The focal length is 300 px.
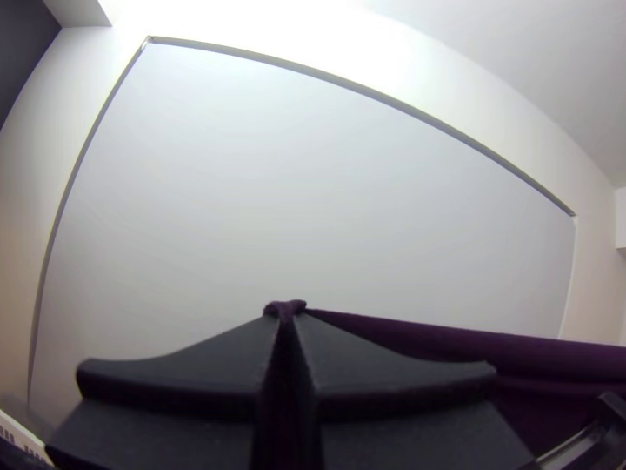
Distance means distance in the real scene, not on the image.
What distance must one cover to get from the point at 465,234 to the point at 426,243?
0.462ft

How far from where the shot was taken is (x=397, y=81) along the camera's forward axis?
81.0 cm

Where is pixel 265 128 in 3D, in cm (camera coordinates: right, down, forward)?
(-12.1, -28.2, 75.0)

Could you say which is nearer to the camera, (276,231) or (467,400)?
(467,400)

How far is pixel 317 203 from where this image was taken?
2.445ft

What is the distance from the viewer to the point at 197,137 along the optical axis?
72.7 centimetres

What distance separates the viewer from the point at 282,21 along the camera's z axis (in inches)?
30.47

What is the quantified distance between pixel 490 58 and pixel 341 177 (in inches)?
31.43

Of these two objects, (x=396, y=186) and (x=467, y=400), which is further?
(x=396, y=186)

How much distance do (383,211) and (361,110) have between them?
0.29m

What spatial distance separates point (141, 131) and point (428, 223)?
2.748ft

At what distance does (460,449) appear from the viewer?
3.2 cm

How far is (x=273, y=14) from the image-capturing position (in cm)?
77.2

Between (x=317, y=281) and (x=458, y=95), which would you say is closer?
(x=317, y=281)

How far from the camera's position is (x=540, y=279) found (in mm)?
828

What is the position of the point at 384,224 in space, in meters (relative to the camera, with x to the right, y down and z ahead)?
(0.186, -0.028, 0.762)

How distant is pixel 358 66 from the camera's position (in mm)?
795

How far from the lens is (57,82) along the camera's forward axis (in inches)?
25.56

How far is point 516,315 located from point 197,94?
119.9 centimetres

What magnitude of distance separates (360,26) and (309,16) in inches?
6.75

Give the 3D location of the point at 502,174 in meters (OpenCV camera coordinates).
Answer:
(0.635, -0.200, 0.839)
